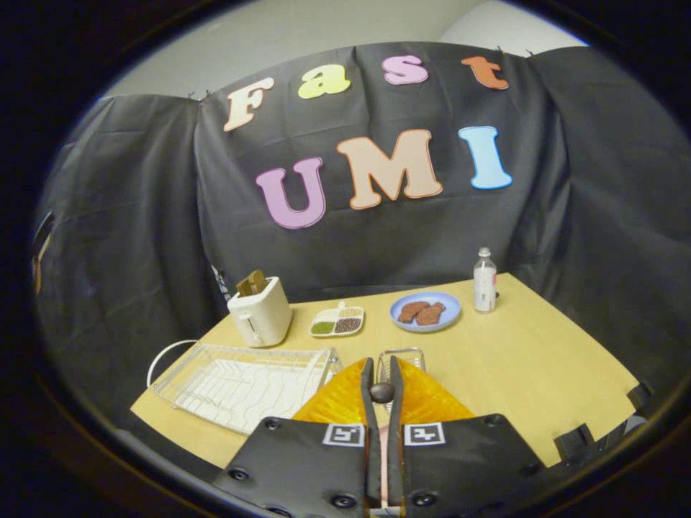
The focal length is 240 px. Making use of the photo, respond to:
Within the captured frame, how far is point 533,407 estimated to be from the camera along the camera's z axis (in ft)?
0.709

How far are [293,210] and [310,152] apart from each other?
27.3 centimetres

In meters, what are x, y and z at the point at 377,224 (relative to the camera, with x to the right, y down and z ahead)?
(0.117, -0.150, 0.866)

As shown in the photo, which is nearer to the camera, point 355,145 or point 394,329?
point 394,329

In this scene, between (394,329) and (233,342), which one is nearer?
(394,329)

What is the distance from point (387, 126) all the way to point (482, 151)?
38.0 cm

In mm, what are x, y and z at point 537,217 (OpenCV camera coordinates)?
(755, -206, 702)

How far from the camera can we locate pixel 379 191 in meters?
0.831

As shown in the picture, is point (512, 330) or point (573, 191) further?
point (573, 191)

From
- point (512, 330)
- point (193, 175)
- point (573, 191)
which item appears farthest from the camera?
point (193, 175)

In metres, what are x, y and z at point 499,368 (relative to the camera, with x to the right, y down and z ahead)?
(0.293, 0.249, 0.342)

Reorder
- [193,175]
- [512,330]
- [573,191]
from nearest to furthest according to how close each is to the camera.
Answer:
[512,330], [573,191], [193,175]

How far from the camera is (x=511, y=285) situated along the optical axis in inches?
23.88

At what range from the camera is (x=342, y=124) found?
2.566 feet

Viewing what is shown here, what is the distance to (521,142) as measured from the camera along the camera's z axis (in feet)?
2.069

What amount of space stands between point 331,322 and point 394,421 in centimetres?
62.2

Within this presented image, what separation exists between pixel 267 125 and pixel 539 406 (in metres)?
1.324

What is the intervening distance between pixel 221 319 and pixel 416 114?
4.536 feet

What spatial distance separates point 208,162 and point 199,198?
0.685 ft

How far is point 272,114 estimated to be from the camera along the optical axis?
815 millimetres

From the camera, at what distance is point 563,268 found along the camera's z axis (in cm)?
71.5

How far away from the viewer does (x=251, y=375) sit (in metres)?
0.473

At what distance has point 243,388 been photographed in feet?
1.407
